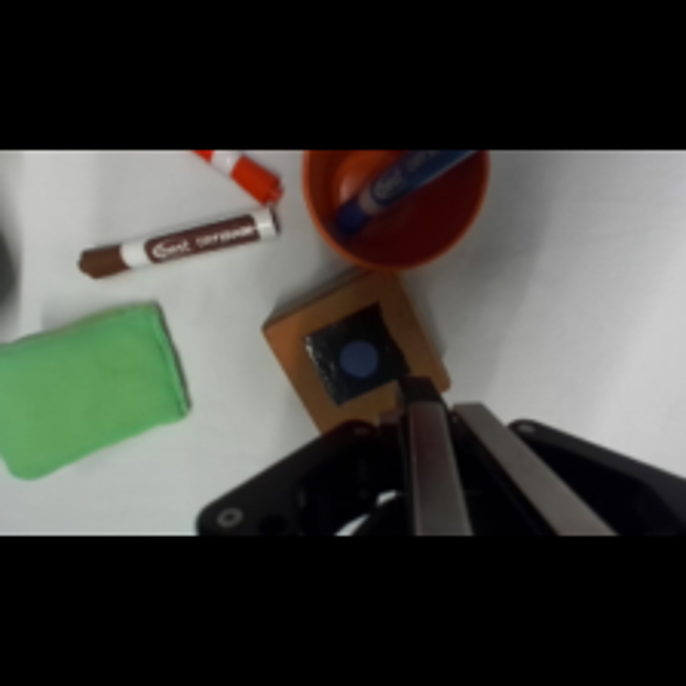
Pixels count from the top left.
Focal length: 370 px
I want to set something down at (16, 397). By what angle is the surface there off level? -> approx. 30°
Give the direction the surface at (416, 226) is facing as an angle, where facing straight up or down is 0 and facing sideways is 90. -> approx. 77°
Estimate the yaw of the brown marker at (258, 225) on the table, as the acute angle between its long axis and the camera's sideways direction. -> approx. 13°
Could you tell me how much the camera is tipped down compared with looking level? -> approx. 76°
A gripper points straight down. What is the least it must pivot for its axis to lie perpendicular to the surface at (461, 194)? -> approx. 81°
